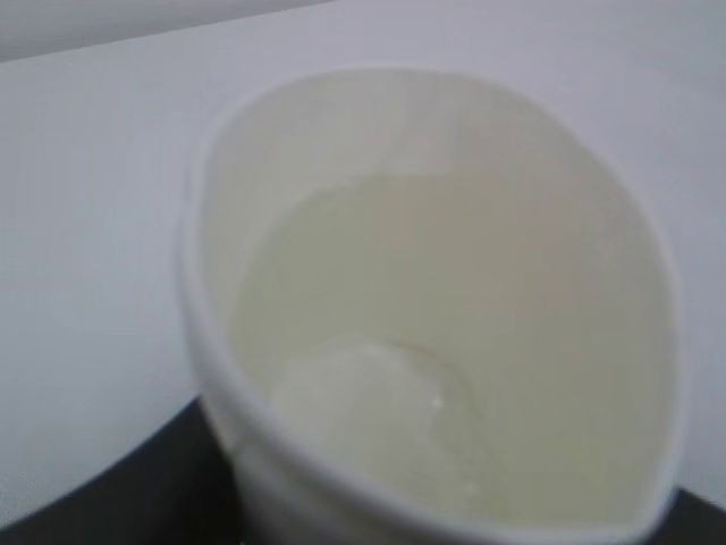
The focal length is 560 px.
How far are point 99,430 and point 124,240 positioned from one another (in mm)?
76

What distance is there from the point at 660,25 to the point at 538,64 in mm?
136

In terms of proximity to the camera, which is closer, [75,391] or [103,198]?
[75,391]

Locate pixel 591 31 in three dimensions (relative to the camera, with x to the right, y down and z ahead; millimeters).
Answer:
(155, -151, 382)

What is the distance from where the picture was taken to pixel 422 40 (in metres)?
0.355

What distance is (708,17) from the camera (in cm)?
41.6

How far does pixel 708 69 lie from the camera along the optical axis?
0.335m

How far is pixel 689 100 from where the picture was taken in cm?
29.9

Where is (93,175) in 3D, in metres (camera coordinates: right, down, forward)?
(-0.105, -0.031, 0.220)

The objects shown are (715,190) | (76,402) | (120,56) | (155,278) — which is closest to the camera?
(76,402)

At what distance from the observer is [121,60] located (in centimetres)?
31.2

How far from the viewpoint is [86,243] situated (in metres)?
0.187

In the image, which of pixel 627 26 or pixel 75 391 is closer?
pixel 75 391

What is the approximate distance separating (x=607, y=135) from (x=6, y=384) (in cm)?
25.3

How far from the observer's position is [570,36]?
0.369 meters

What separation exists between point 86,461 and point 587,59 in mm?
334

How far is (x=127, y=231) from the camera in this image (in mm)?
193

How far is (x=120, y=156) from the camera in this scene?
0.232 meters

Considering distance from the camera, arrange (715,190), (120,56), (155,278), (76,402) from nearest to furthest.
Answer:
(76,402), (155,278), (715,190), (120,56)

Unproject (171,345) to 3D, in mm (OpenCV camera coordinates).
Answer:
(-52, 25, 154)

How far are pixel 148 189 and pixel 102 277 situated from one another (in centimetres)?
5.1

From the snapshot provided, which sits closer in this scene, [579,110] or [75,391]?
[75,391]

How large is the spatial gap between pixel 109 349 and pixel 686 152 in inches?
9.76
